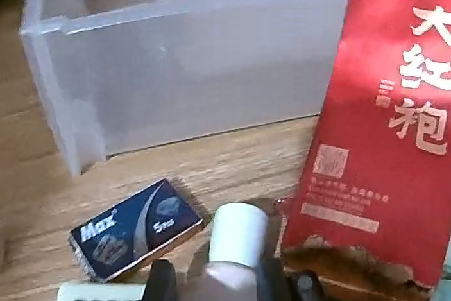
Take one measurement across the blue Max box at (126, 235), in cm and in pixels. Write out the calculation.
Physical span ≈ 4.9 cm
Endpoints: (79, 263), (186, 201)
Span in the image = √((186 − 79)² + (263 − 201)²) = 124 px
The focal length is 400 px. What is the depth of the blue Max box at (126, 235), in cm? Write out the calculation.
Distance from the camera = focal length × physical span ÷ span in the image = 400 × 4.9 ÷ 124 = 15.8 cm
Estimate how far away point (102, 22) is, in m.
0.121
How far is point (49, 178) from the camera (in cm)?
17.3
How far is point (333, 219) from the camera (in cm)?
12.3
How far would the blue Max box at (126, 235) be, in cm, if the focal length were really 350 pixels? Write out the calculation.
Distance from the camera = focal length × physical span ÷ span in the image = 350 × 4.9 ÷ 124 = 13.8 cm
